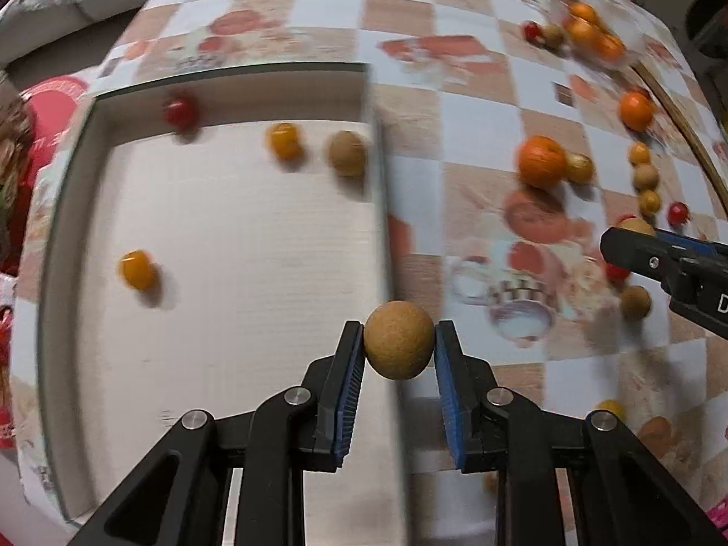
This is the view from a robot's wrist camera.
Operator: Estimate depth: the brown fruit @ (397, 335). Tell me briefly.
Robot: About 10.6 cm.
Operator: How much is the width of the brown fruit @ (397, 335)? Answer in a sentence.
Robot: It's about 2.3 cm across.
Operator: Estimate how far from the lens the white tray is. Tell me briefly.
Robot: 17.9 cm, roughly.
